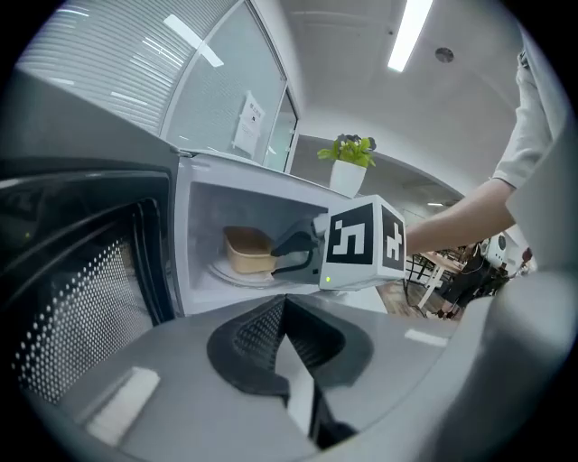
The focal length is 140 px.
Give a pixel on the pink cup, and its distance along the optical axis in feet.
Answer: I can't tell, because I don't see any pink cup.
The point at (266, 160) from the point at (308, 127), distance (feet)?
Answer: Around 4.7 feet, point to point.
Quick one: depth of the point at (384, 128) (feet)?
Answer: Maybe 6.0 feet.
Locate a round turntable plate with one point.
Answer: (224, 272)
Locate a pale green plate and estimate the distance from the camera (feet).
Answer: I'd need a view that shows the pale green plate, and this one doesn't.
